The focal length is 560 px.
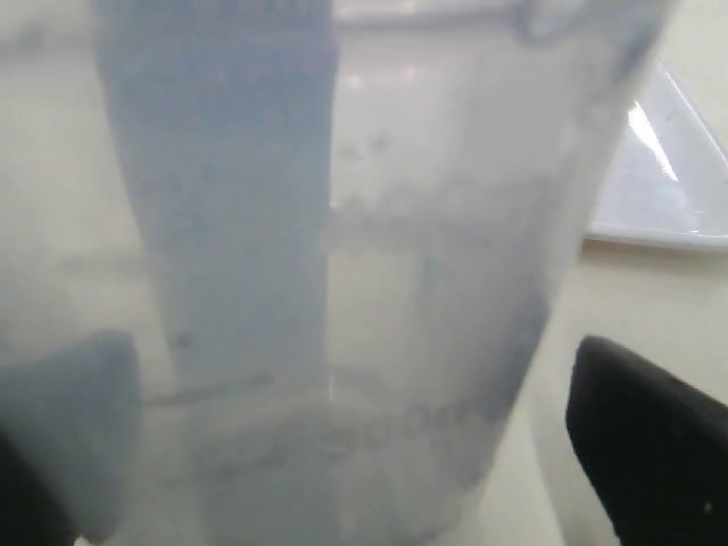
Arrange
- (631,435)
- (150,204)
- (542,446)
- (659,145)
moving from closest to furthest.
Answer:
(631,435)
(542,446)
(150,204)
(659,145)

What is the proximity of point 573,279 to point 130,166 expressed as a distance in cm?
16.1

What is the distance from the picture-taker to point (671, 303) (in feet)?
0.611

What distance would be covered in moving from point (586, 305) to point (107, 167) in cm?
17.1

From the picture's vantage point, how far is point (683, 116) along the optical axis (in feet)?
0.904

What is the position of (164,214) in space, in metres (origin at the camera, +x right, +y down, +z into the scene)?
(-0.067, -0.011, 0.191)

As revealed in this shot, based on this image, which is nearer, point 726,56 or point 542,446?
point 542,446

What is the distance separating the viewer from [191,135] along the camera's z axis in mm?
211

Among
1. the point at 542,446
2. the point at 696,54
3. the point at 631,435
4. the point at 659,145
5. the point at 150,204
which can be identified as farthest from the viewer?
the point at 696,54

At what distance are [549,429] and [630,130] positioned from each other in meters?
0.173

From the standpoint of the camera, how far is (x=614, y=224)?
21.5 centimetres

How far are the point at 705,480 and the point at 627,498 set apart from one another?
18mm

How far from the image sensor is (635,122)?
27.2cm

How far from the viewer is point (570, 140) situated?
0.811 feet

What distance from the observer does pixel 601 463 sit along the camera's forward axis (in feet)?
0.313

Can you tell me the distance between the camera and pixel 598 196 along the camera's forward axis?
0.747ft

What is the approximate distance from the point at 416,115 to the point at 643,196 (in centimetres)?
9.8

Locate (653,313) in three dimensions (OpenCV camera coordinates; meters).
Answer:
(0.094, 0.021, 0.183)

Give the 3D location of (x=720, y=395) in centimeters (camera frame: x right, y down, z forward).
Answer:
(10.2, 4.2, 16.0)

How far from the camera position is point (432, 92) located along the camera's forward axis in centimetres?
24.6

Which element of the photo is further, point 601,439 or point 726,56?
point 726,56

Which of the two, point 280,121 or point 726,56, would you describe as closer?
point 280,121

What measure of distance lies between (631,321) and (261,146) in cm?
14.3
